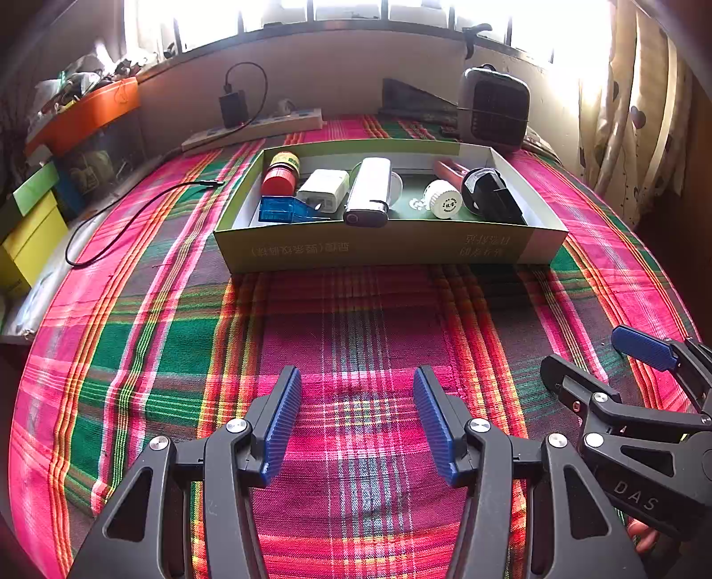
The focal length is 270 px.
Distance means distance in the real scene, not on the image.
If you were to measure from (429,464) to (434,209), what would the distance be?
174 millimetres

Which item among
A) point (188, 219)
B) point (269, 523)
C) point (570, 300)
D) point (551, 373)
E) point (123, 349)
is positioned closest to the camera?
point (269, 523)

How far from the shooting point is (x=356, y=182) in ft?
0.521

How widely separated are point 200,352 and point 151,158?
1.942 feet

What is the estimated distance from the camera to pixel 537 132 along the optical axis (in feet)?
1.532

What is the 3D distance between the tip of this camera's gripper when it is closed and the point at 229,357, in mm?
68

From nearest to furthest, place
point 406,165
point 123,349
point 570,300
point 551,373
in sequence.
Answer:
point 551,373, point 123,349, point 570,300, point 406,165

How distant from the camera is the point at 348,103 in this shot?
0.446 meters

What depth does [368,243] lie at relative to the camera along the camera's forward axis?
0.159 metres

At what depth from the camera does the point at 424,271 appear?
0.563 ft

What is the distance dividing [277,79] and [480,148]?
1.371ft

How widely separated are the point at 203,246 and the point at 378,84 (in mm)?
476

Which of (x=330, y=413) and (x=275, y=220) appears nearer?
(x=330, y=413)

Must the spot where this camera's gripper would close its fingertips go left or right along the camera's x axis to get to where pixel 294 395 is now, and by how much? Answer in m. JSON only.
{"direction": "left", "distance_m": 0.025}

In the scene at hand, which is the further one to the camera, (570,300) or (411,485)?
(570,300)

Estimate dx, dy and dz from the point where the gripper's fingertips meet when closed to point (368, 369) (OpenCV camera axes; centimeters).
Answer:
(0.6, -0.2, 0.1)

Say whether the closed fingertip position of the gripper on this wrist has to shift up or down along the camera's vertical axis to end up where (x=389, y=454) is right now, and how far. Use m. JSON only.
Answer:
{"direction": "down", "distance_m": 0.030}

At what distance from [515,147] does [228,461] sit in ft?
1.633

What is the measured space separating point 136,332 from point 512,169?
341mm

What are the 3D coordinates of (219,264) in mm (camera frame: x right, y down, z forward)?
(-99, -28, 180)

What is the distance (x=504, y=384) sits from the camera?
0.402ft

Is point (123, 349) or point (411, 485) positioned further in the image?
point (123, 349)

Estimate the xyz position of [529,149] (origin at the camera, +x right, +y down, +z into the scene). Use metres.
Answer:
(0.332, -0.292, 0.385)

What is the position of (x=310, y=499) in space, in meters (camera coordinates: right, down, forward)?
(-0.019, 0.082, 0.092)

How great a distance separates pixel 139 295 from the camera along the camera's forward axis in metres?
0.165

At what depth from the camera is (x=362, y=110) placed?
45.8 cm

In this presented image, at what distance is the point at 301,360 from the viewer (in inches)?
5.29
